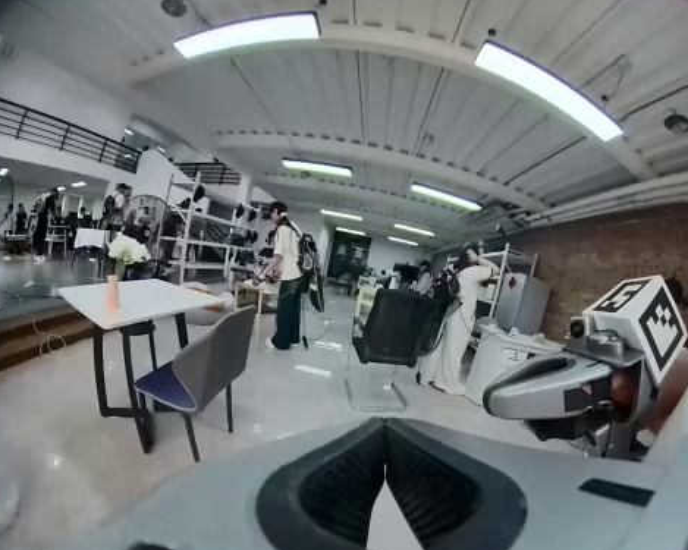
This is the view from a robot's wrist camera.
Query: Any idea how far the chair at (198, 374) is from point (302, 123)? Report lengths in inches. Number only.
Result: 132.0
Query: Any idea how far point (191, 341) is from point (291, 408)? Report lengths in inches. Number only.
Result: 58.1
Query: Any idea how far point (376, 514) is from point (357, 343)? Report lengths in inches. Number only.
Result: 49.4
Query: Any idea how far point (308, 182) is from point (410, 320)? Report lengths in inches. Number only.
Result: 168.9
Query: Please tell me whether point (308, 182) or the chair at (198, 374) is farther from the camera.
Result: point (308, 182)
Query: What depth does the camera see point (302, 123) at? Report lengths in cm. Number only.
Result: 294.4
